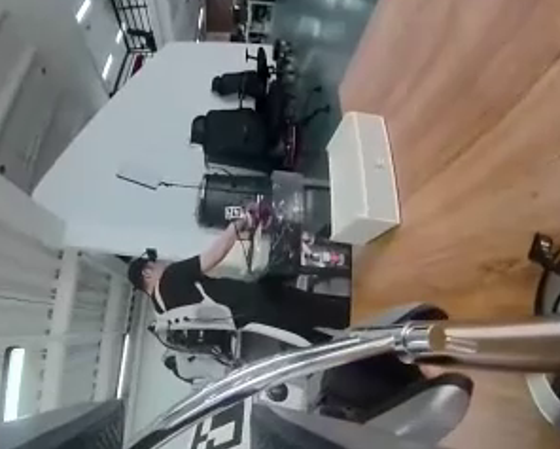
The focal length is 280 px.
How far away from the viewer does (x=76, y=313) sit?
10.099ft

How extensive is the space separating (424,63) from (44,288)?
345.9cm

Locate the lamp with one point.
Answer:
[513, 340]

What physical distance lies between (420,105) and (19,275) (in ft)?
10.120

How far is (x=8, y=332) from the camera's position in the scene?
5.613 ft

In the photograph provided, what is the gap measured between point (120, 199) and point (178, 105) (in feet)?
5.881

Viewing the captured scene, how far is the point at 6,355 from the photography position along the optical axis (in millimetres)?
1385

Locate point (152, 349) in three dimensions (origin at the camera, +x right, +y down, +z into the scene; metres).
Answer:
(-2.335, 2.384, 4.716)

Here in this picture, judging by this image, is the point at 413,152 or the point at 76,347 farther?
the point at 76,347

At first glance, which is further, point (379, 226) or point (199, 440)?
point (379, 226)

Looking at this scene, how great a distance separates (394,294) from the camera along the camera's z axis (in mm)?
549

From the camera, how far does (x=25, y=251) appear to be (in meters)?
2.026

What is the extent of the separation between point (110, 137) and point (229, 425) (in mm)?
4174

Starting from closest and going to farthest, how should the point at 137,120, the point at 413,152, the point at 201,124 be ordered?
the point at 413,152
the point at 201,124
the point at 137,120

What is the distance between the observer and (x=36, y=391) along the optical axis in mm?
2077

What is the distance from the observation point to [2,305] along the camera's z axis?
1.668 meters

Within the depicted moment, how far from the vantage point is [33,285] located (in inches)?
84.10

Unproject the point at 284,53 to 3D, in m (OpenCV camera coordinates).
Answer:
(0.182, -2.526, 4.154)
